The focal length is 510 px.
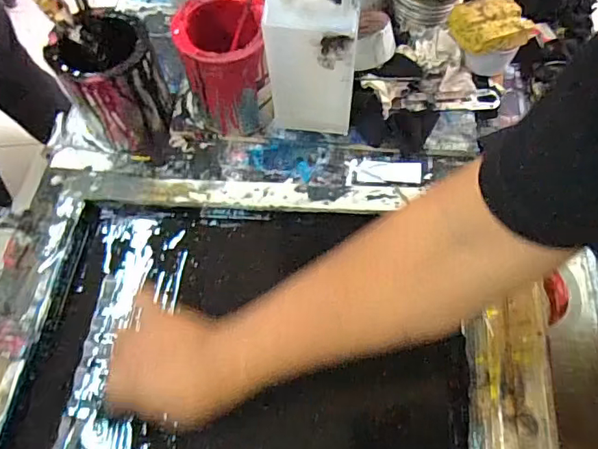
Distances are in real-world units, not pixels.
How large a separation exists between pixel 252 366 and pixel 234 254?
0.199 m

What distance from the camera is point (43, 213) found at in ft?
2.124

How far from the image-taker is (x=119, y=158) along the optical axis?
0.662 metres

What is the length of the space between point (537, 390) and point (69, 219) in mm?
496

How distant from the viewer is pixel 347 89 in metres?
0.554

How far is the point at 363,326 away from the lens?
14.62 inches

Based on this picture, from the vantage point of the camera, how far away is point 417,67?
25.75 inches

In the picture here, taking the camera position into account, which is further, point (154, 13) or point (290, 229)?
point (154, 13)

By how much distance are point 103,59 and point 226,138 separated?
0.173 m

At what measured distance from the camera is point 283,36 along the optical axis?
1.619ft

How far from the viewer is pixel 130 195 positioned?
1.950 ft

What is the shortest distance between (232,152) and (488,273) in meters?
0.417

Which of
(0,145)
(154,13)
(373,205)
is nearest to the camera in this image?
(373,205)

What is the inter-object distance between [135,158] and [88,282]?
0.162 meters

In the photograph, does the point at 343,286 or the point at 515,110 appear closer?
the point at 343,286

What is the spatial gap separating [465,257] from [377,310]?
75 millimetres

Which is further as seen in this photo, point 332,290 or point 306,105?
point 306,105

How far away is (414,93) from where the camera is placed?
0.658 meters

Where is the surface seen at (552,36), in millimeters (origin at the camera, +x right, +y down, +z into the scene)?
(384, -283, 714)

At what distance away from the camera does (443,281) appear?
33.7cm

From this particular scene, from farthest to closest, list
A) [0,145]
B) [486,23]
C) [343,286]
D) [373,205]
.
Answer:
[0,145], [486,23], [373,205], [343,286]

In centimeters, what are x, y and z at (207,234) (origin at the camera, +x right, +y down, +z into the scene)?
(-10.3, 0.9, 59.9)

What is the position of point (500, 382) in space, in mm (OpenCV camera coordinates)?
(180, 138, 465)
